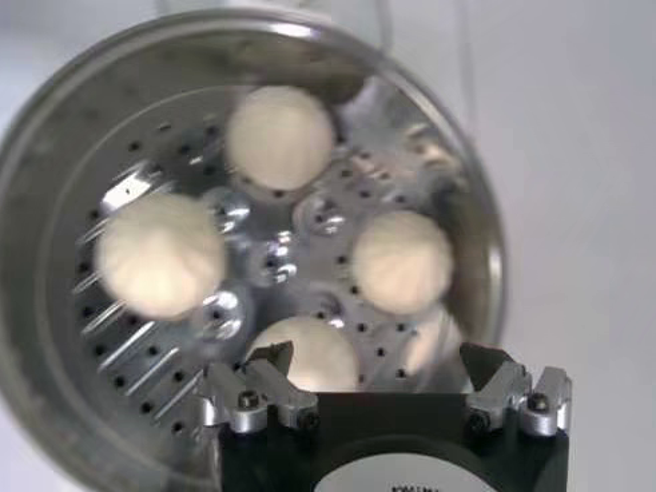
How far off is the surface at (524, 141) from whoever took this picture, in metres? approx. 0.445 m
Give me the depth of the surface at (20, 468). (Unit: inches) approx. 13.5 in
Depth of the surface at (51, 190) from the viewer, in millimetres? approx. 274 mm
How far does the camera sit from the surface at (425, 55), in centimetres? approx. 46.7 cm
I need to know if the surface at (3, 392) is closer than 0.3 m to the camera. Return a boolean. true
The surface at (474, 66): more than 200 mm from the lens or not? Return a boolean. true
